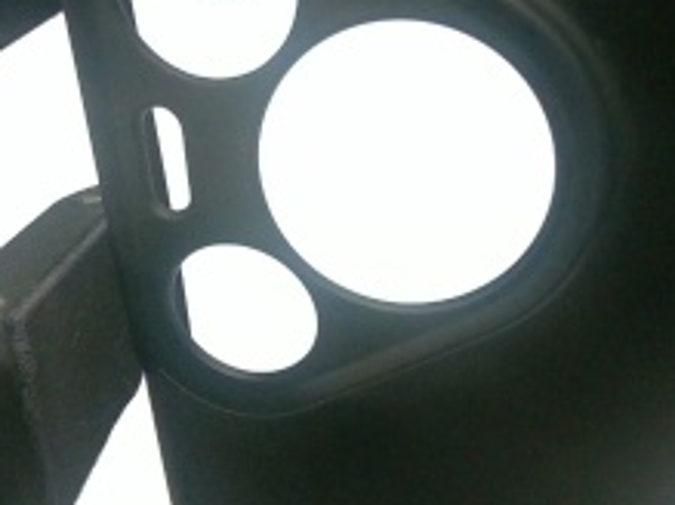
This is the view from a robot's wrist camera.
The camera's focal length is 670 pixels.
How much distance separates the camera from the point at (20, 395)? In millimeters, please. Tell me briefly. The point at (20, 395) appears at a camera distance of 73 mm.
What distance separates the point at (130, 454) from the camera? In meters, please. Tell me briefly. The point at (130, 454) has a depth from the camera of 0.226 m.
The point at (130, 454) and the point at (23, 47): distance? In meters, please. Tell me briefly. The point at (23, 47) lies at a distance from the point at (130, 454) of about 0.295 m.
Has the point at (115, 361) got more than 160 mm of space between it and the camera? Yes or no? no
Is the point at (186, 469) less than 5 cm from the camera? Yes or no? no
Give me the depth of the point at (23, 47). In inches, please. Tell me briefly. Looking through the camera, the point at (23, 47) is about 16.3 in away.
